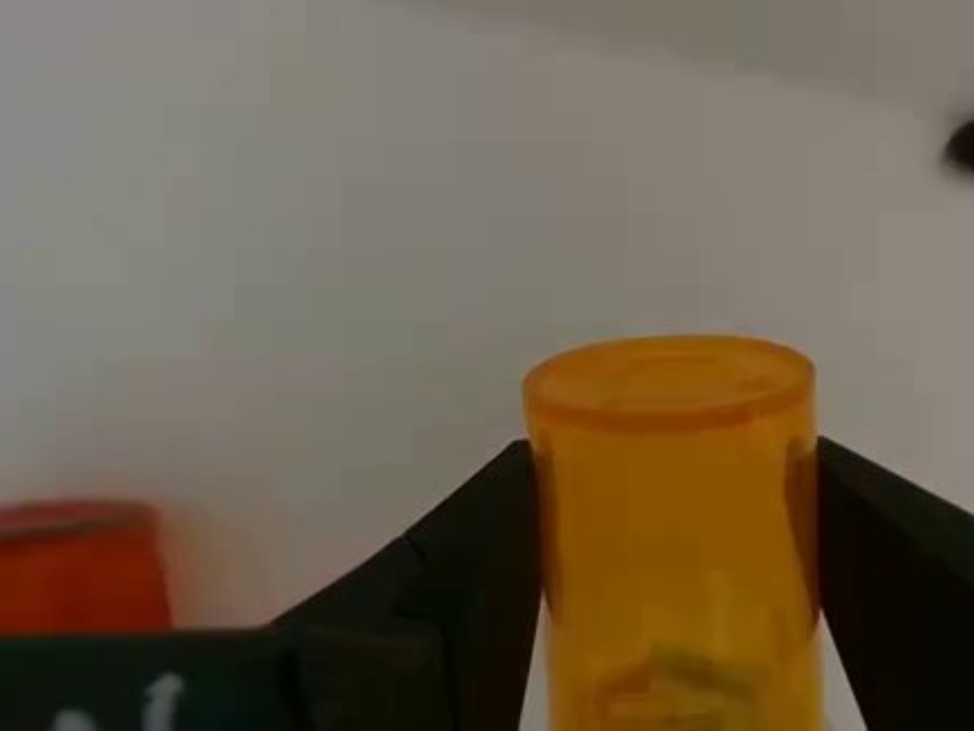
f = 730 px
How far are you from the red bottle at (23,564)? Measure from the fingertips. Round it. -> around 10 centimeters
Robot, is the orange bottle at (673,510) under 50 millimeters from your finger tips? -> yes
